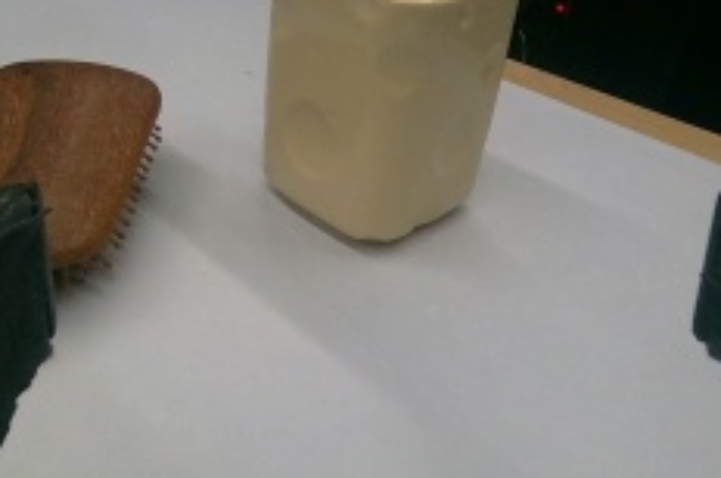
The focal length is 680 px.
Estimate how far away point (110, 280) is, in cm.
25.9
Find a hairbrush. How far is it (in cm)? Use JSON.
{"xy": [29, 147], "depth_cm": 25.2}
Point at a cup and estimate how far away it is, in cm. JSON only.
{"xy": [380, 82], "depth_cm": 24.9}
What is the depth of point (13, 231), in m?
0.075
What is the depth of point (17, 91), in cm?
28.3
